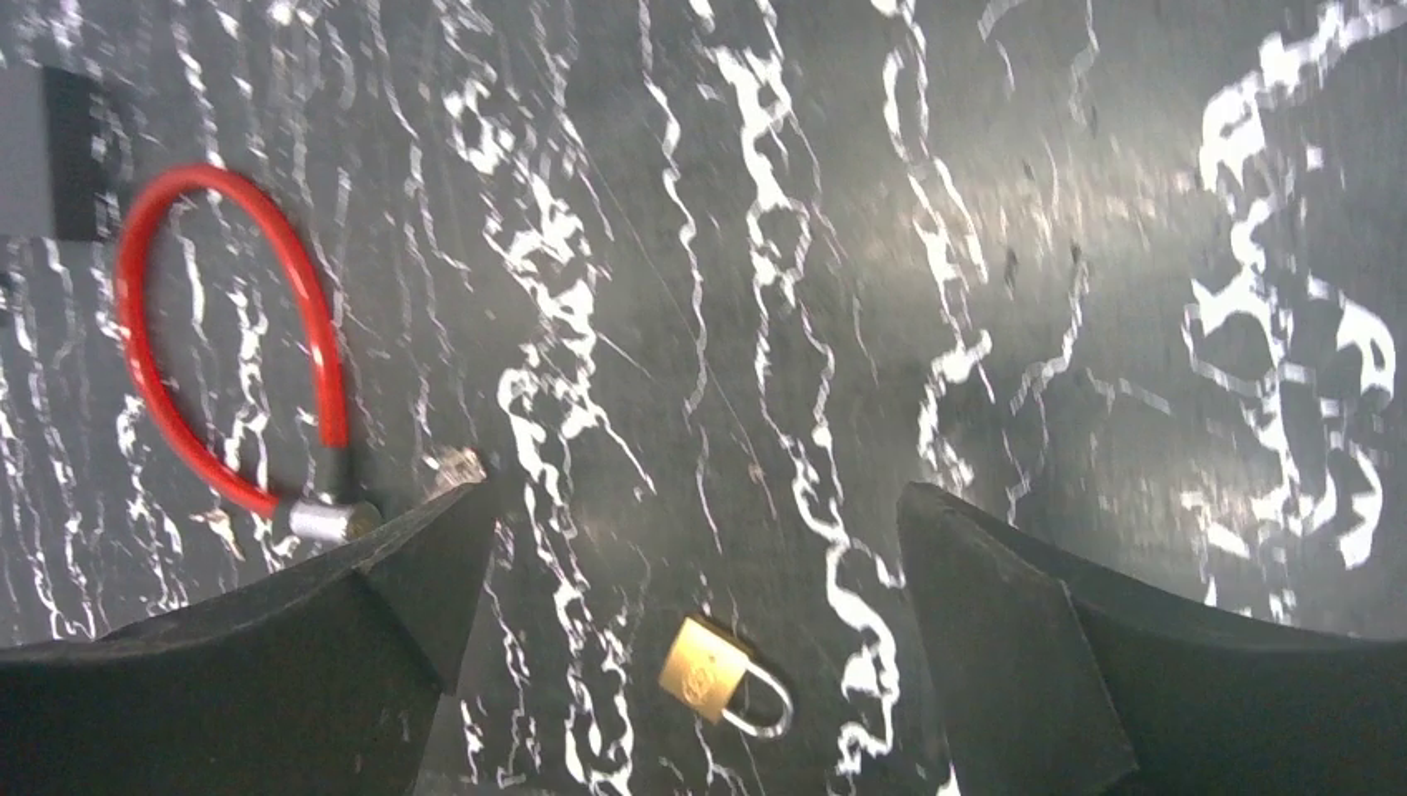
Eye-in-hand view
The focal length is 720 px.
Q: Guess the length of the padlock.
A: 5.7cm
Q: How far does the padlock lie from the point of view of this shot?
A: 30.2cm
